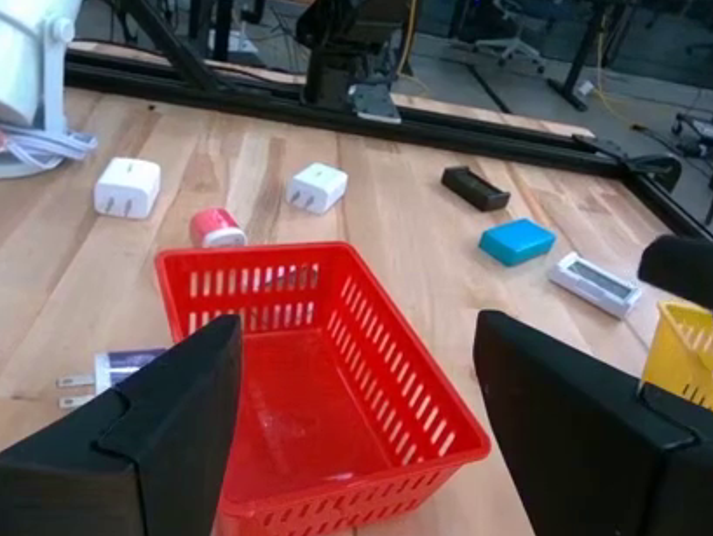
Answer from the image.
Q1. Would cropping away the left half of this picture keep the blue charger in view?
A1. yes

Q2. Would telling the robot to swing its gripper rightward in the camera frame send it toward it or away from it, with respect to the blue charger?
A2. toward it

